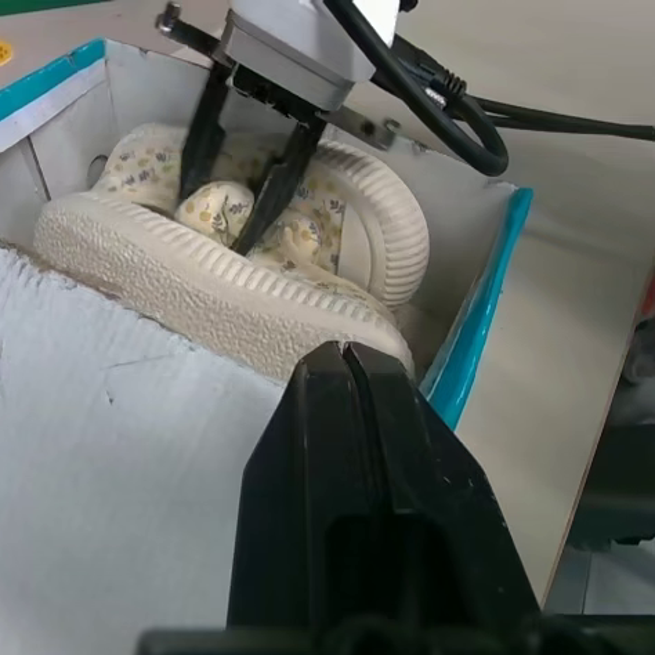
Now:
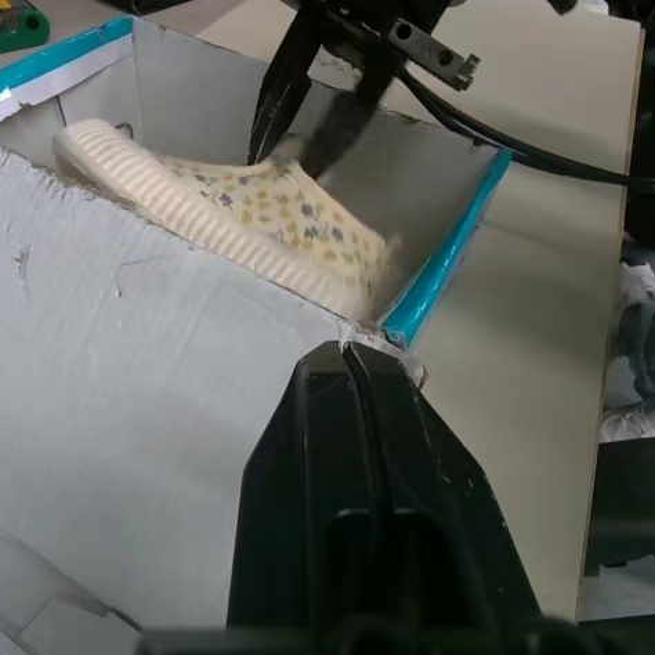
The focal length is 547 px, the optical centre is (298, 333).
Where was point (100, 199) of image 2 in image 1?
moved
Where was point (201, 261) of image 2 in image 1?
moved
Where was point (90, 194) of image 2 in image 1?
moved
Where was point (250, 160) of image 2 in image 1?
moved
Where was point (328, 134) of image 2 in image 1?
moved
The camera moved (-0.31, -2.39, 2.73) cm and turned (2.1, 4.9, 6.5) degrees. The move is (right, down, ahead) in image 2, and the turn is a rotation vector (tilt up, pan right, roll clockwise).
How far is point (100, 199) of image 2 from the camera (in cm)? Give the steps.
In image 1: it moved, so can't triangulate
Depth: about 15.5 cm
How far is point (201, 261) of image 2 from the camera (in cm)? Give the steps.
In image 1: it moved, so can't triangulate
Depth: about 14.4 cm
